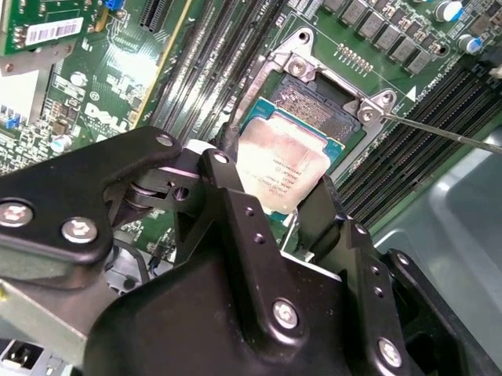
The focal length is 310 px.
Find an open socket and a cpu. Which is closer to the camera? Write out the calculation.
Open socket: at (313, 96), depth ≈ 16.7 cm
Cpu: at (281, 167), depth ≈ 14.7 cm
Comparison: 14.7 < 16.7
Closer: cpu
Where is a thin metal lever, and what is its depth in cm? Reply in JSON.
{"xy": [448, 135], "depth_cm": 12.6}
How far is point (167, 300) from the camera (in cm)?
6.2
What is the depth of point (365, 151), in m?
0.185
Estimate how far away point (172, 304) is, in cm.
6.1
